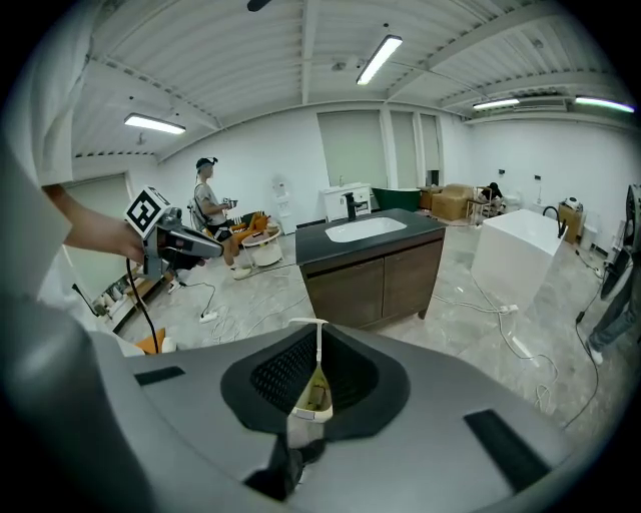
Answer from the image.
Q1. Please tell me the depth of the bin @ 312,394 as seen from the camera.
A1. About 67.0 cm from the camera.

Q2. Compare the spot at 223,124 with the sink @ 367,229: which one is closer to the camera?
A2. The sink @ 367,229, by the look of it.

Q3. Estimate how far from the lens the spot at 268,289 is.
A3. Estimated at 171.2 cm.

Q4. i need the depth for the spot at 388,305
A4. It's 82.7 cm away.

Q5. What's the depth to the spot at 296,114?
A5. It's 257.2 cm away.

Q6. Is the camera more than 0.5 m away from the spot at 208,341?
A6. Yes.

